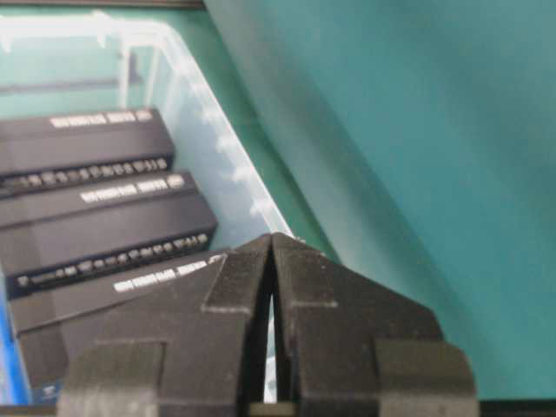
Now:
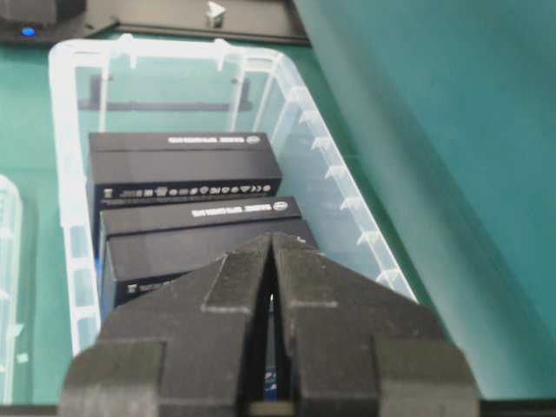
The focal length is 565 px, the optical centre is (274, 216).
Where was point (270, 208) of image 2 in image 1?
[166, 185]
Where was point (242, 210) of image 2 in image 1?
[137, 190]
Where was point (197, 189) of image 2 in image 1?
[87, 172]
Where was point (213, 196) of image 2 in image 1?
[104, 178]
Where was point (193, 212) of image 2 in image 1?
[83, 196]
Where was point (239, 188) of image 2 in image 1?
[132, 167]
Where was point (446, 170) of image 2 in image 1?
[344, 130]
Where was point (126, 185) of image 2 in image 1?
[9, 173]
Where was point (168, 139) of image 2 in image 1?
[53, 123]
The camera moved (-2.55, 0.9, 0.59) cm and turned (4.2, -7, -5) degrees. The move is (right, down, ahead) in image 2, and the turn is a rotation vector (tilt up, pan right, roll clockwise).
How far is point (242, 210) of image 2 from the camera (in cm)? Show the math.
In image 1: (137, 190)
Lens distortion: small
Without the rotation = (137, 190) rotated by (-4.2, 7, 5) degrees = (209, 223)
Disparity in x = 209 - 242 = -33 px
Pixels from centre = 209 - 274 = -65 px
Depth = (focal length * move right - pixels from centre * move ahead) / disparity = (565 * (-2.55) - (-65) * 0.59) / (-33) = (-1440.75 - (-38.35)) / (-33) = -1402.4 / (-33) = 42.5 cm
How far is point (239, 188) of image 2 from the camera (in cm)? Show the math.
In image 1: (132, 167)
Lens distortion: small
Without the rotation = (132, 167) rotated by (-4.2, 7, 5) degrees = (207, 200)
Disparity in x = 207 - 239 = -32 px
Pixels from centre = 207 - 274 = -67 px
Depth = (focal length * move right - pixels from centre * move ahead) / disparity = (565 * (-2.55) - (-67) * 0.59) / (-32) = (-1440.75 - (-39.53)) / (-32) = -1401.22 / (-32) = 43.8 cm
